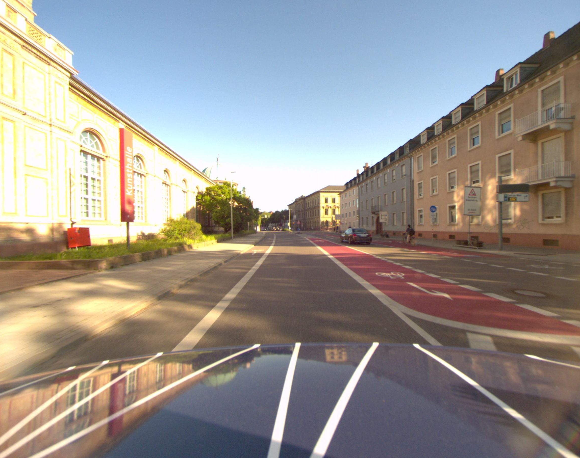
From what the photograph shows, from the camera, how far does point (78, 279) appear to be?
724 centimetres

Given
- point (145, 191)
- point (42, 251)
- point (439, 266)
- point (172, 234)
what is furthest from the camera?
point (145, 191)

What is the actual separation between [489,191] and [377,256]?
14370mm

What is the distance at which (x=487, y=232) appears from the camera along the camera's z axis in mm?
18716

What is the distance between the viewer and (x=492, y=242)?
18168 mm

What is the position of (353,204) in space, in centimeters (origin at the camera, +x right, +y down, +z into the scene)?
(1580, -622, 5642)

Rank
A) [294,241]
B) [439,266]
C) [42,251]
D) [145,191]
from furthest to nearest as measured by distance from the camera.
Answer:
[294,241]
[145,191]
[42,251]
[439,266]

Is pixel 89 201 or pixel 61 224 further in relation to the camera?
pixel 89 201

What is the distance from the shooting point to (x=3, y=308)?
4.92 m

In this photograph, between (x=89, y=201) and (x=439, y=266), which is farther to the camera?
(x=89, y=201)

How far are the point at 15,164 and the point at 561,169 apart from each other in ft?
91.8

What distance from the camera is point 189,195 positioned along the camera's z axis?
102ft

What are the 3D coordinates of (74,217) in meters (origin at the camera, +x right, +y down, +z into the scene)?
(-12.27, -0.67, 13.66)

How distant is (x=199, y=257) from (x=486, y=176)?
905 inches

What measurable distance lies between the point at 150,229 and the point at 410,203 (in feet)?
101

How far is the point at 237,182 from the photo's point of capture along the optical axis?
77.8 m

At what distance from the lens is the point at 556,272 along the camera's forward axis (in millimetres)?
7433

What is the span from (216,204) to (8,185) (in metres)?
23.2

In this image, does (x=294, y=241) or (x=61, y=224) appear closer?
(x=61, y=224)

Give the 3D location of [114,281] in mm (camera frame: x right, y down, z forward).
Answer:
(-5269, 1588, 7147)

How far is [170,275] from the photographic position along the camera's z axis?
8.08m

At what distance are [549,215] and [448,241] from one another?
8.43 meters

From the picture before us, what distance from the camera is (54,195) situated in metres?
11.5
